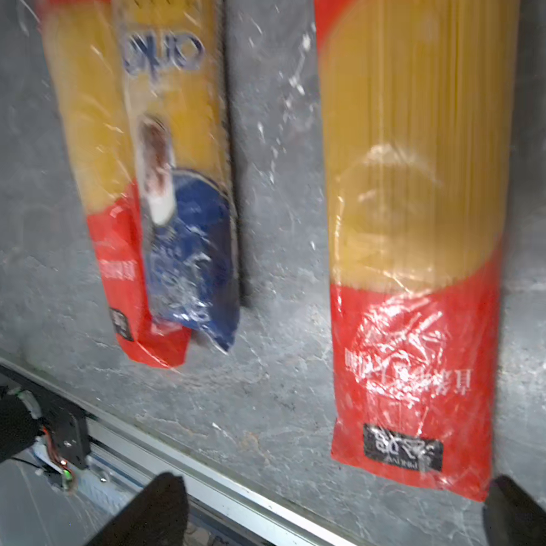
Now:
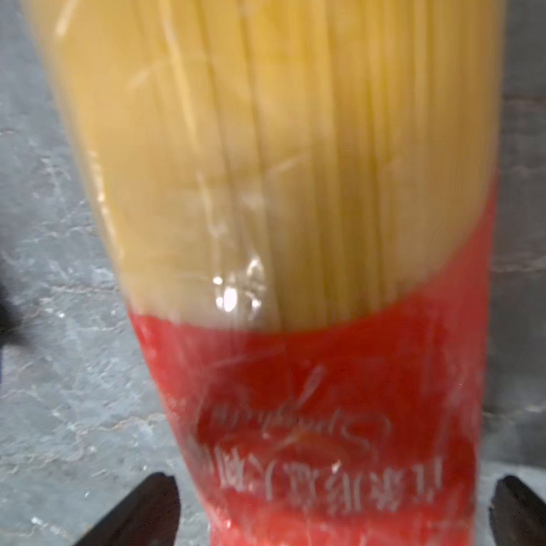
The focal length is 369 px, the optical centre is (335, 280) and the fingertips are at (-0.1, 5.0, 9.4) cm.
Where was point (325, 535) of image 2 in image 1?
[408, 404]
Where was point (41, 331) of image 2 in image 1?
[260, 300]
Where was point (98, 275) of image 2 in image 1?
[301, 271]
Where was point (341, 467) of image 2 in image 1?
[420, 366]
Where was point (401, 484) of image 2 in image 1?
[448, 379]
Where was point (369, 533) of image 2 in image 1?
[430, 406]
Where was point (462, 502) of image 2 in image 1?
[482, 404]
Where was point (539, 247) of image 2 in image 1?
[533, 278]
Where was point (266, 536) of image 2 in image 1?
[376, 407]
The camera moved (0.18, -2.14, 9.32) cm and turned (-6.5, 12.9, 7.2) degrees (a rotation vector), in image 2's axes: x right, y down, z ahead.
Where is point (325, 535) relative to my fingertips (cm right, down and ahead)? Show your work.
Same point in image 1: (408, 404)
Lens distortion: small
Without the rotation = (408, 404) rotated by (6.5, -12.9, -7.2) degrees = (335, 352)
Parallax in y = 352 - 535 = -183 px
Pixels from centre = 352 - 280 = 72 px
Depth = (focal length × move down - pixels from centre × move ahead) / parallax = (369 × (-2.14) - 72 × 9.32) / (-183) = (-789.66 - 671.04) / (-183) = -1460.7 / (-183) = 8.0 cm
Right of the camera ≈ -0.2 cm
Down from the camera ≈ 5.2 cm
From the fingertips = (right, down, depth) - fingertips = (-0.2, 5.2, 8.0) - (-0.1, 5.0, 9.4) = (-0.1, 0.2, -1.4) cm
Between the fingers? yes
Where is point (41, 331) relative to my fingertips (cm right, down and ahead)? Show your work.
Same point in image 1: (260, 300)
Lens distortion: small
Without the rotation = (260, 300) rotated by (6.5, -12.9, -7.2) degrees = (169, 273)
Parallax in x = 169 - 41 = 128 px
Pixels from centre = 169 - 335 = -166 px
Depth = (focal length × move right - pixels from centre × move ahead) / parallax = (369 × 0.18 - (-166) × 9.32) / 128 = (66.42 - (-1547.12)) / 128 = 1613.54 / 128 = 12.6 cm
Right of the camera ≈ -10.0 cm
Down from the camera ≈ 1.6 cm
From the fingertips = (right, down, depth) - fingertips = (-10.0, 1.6, 12.6) - (-0.1, 5.0, 9.4) = (-9.9, -3.4, 3.2) cm
Between the fingers? no
